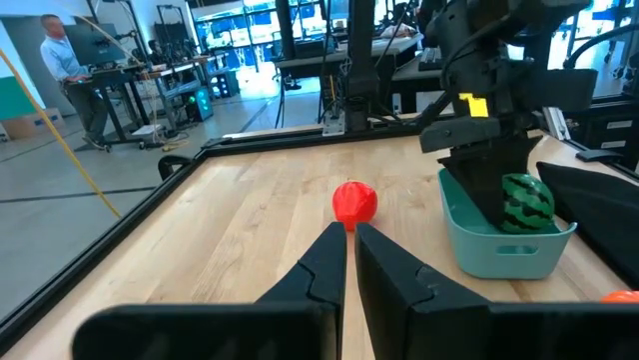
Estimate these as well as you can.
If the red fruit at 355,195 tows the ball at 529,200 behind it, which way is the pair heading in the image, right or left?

left

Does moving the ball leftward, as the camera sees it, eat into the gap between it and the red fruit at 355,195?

yes

